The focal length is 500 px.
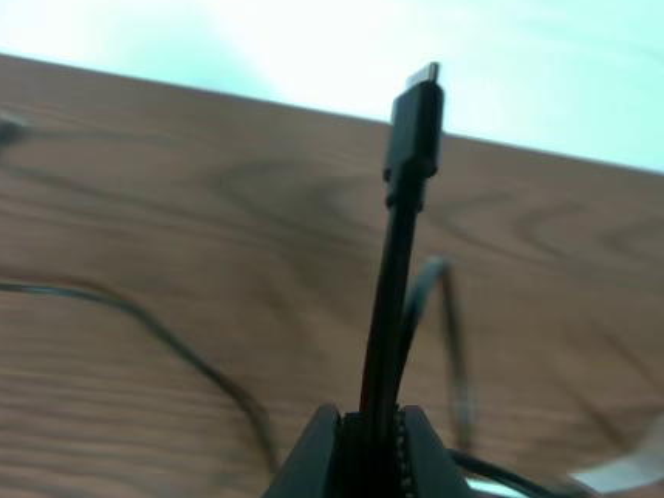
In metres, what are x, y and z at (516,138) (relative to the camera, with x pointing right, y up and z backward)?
(0.199, 0.120, -0.531)

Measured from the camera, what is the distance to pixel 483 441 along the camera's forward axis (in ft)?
1.26

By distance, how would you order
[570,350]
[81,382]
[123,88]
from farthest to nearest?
[123,88]
[570,350]
[81,382]

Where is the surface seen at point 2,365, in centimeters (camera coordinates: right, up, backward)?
(-22.0, -7.9, -35.2)

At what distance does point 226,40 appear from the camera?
1.455ft

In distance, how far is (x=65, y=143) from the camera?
0.44 meters

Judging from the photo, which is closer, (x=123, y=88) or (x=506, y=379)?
(x=506, y=379)

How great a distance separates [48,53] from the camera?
0.47m

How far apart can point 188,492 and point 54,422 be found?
0.10 metres

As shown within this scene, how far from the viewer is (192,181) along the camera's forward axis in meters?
0.44

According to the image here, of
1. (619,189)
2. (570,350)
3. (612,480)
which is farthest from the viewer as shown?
(619,189)

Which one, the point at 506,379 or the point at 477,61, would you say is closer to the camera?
the point at 506,379

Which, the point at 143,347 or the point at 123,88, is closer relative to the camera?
the point at 143,347

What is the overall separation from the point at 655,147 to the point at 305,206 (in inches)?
15.63

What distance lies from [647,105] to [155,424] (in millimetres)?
523

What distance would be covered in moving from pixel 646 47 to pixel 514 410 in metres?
0.33

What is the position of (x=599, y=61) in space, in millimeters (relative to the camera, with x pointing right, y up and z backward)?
(240, 169, -433)

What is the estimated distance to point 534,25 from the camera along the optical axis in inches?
16.02

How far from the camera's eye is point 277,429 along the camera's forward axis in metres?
0.36

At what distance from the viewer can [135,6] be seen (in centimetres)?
42.1

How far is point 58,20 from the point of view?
43.6 cm

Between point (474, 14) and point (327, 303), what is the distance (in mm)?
265
